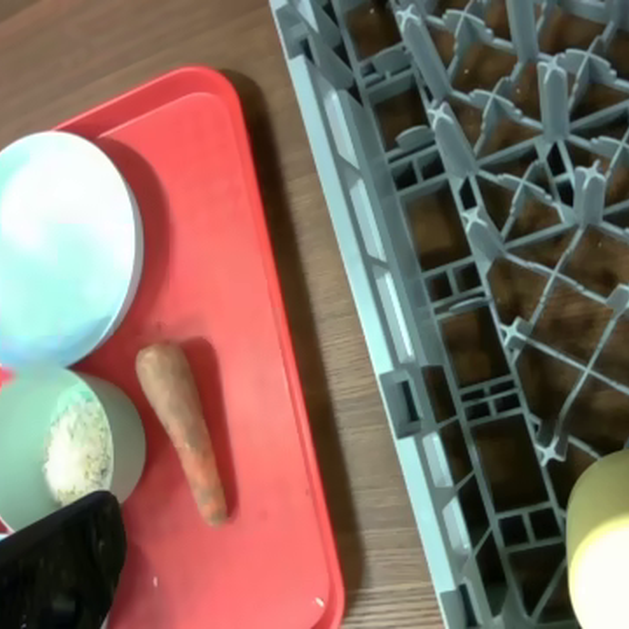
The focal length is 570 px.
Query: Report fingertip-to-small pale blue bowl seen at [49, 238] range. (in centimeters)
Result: 44.3cm from the fingertips.
